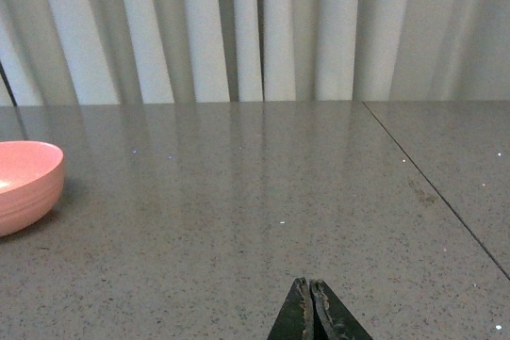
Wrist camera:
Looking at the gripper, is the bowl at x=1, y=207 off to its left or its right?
Left.
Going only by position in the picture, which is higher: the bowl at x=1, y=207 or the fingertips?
The bowl at x=1, y=207.
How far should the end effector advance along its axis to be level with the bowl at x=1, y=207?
172 mm.
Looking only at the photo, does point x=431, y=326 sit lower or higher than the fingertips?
Lower.
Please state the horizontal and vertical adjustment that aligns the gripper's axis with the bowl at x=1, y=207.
213 mm to the left, 78 mm down.
